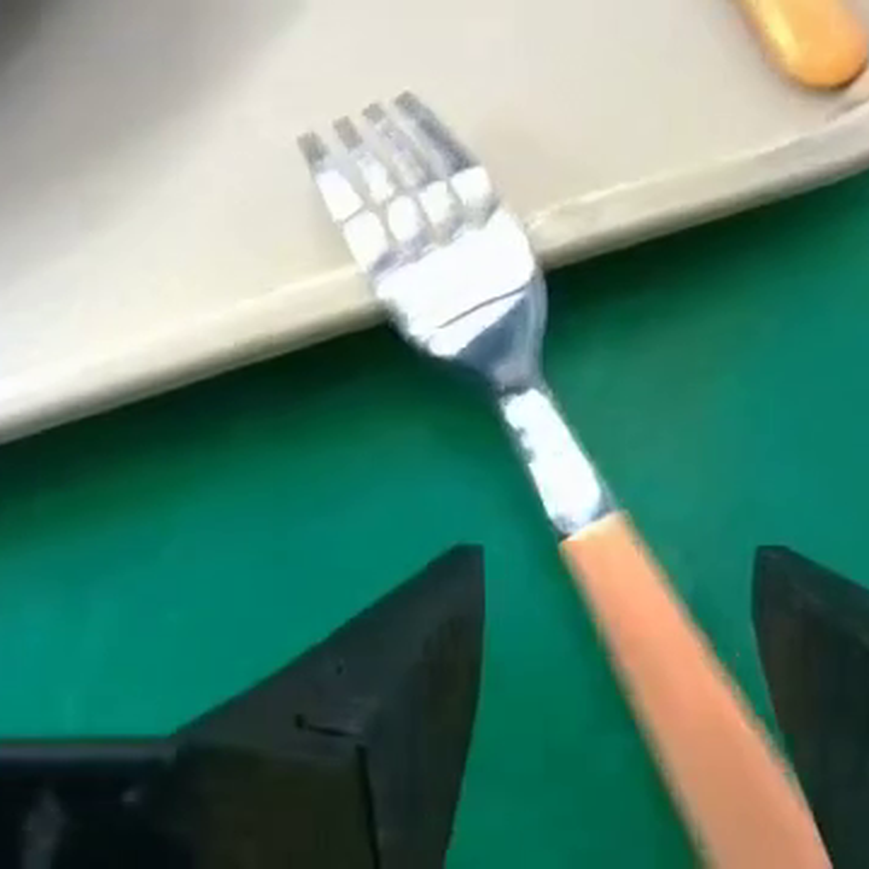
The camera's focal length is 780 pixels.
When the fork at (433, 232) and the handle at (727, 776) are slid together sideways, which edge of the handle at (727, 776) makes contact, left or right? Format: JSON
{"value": "left"}
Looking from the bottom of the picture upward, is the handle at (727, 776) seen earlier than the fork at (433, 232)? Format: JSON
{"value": "yes"}
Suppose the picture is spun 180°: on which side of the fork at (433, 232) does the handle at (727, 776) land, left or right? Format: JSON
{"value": "left"}
